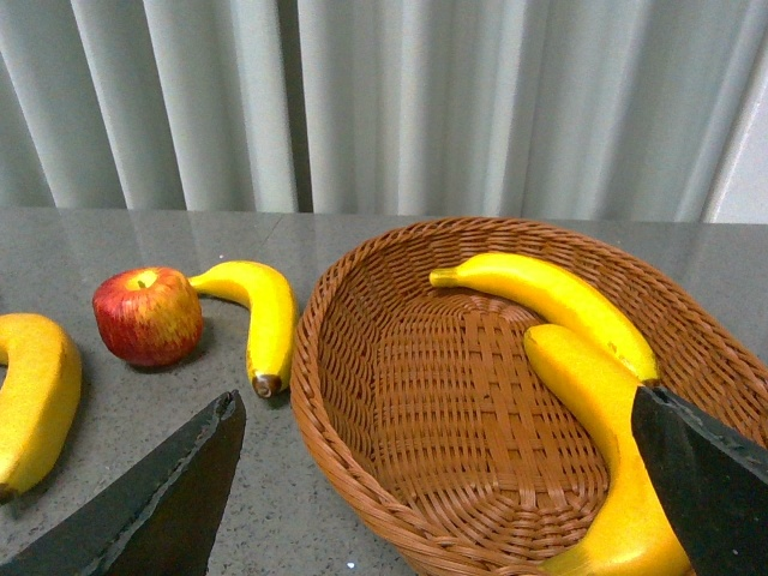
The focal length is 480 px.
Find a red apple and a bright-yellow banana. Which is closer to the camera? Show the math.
Red apple: at (148, 312), depth ~ 32.7 cm
Bright-yellow banana: at (534, 282), depth ~ 38.5 cm
Compare the depths: 32.7 < 38.5
Answer: red apple
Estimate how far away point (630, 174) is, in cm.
64.0
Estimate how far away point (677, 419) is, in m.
0.085
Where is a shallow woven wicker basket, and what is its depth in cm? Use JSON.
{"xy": [427, 420], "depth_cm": 29.7}
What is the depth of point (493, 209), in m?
0.660
